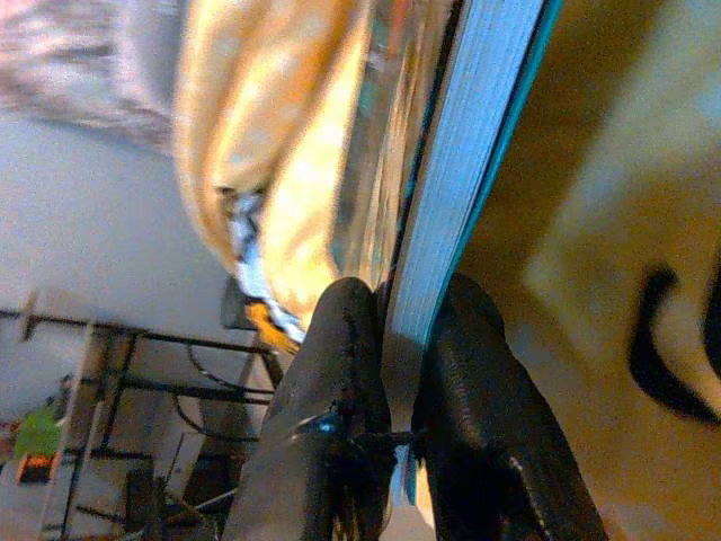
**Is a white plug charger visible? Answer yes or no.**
no

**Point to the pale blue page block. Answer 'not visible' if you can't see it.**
468,170

